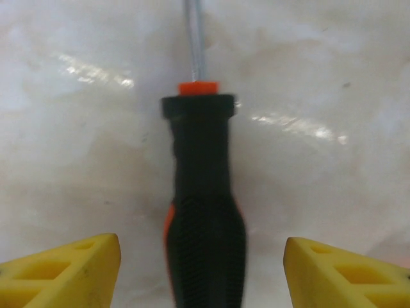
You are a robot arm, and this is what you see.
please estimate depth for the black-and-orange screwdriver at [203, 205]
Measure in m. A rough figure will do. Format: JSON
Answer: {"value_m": 0.08}
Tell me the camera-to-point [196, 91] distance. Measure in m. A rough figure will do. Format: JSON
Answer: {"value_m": 0.08}
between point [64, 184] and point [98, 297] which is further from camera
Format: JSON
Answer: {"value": "point [64, 184]"}
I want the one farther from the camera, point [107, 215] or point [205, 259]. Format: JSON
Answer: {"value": "point [107, 215]"}
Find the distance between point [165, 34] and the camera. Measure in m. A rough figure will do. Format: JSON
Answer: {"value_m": 0.09}
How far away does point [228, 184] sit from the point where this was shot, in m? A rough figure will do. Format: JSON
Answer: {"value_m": 0.09}
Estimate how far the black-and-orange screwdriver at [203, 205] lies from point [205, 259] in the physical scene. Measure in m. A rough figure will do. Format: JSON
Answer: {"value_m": 0.02}
